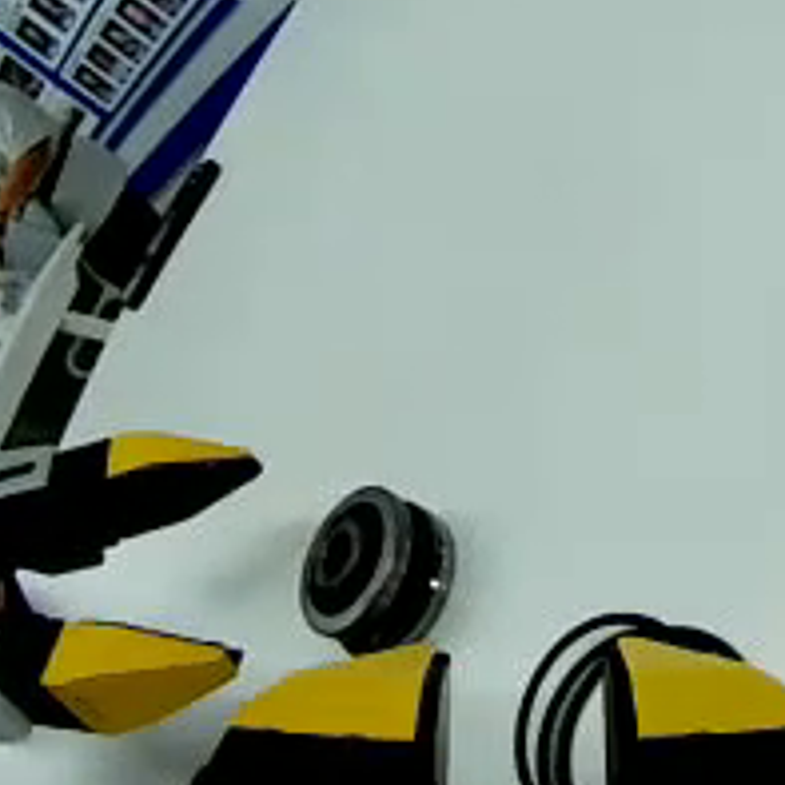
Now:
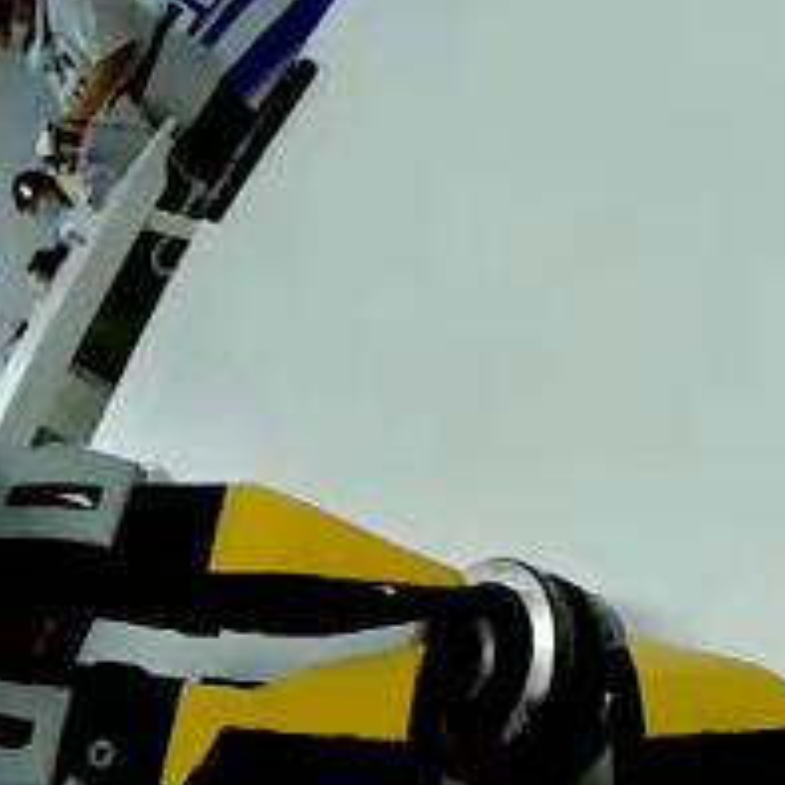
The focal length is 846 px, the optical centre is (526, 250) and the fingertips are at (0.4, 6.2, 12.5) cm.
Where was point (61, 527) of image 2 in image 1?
[9, 487]
